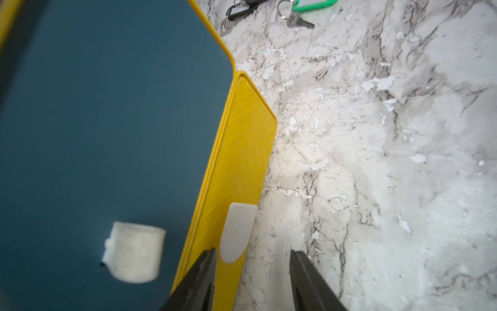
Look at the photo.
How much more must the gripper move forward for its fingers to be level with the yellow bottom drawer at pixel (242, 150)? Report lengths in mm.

42 mm

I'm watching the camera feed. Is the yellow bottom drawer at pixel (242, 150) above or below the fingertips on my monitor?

above

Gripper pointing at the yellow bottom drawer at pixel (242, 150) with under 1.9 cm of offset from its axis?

nope

